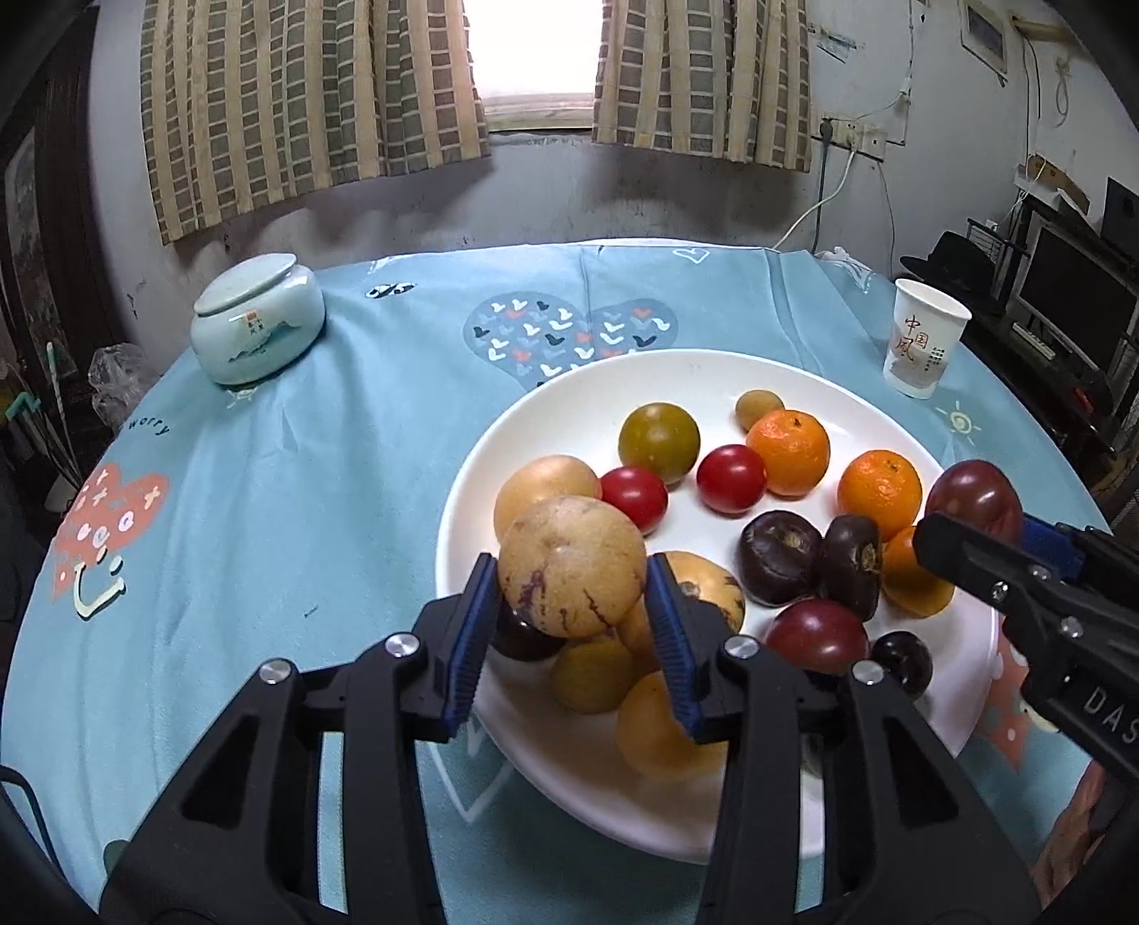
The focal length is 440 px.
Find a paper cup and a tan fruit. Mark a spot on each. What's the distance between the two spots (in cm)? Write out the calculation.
Paper cup: at (931, 319), depth ≈ 23.1 cm
Tan fruit: at (571, 560), depth ≈ 10.7 cm
Gap in the image plane ≈ 29.6 cm
Depth gap = 23.1 - 10.7 = 12.4 cm
Straight-line distance = √(gap in the image plane² + depth gap²) = √(29.6² + 12.4²) = 32.1 cm
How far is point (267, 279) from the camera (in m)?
0.278
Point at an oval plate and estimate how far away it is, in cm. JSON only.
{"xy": [563, 753], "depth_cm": 11.1}
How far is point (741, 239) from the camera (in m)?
0.908
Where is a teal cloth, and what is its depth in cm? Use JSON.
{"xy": [286, 531], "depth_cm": 19.5}
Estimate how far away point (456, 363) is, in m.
0.300
